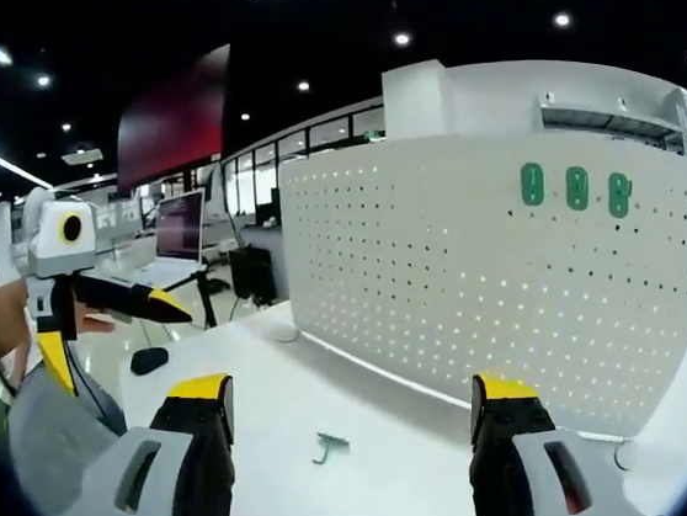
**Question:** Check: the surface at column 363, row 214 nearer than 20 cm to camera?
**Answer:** no

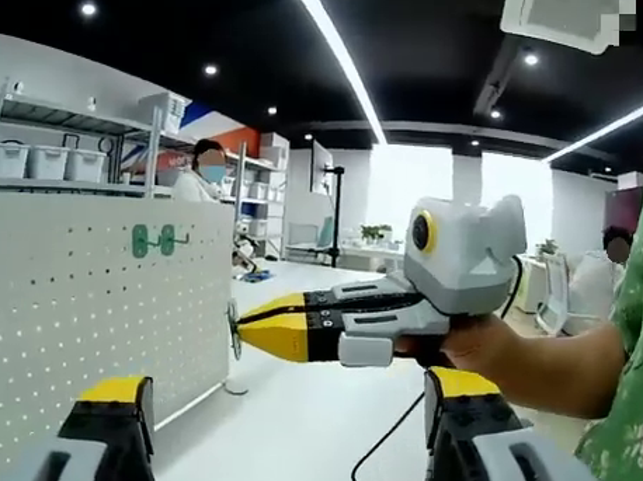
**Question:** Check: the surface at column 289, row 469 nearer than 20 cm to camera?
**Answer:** no

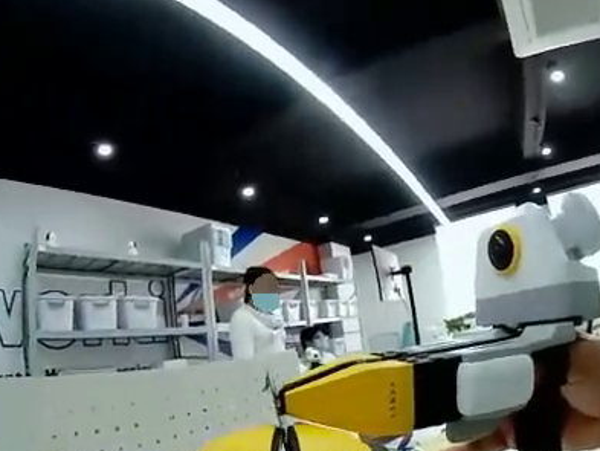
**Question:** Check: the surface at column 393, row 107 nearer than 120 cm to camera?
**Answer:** no

